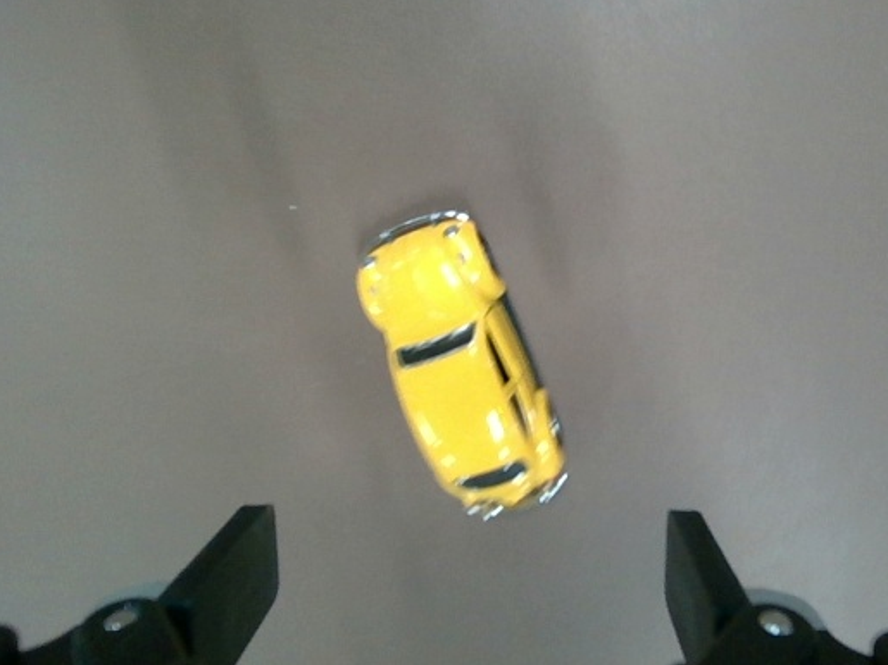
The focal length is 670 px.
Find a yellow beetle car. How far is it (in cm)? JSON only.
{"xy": [461, 381], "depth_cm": 21.9}
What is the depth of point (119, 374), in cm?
26.6
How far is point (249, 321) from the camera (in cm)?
25.6
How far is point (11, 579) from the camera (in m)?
0.289
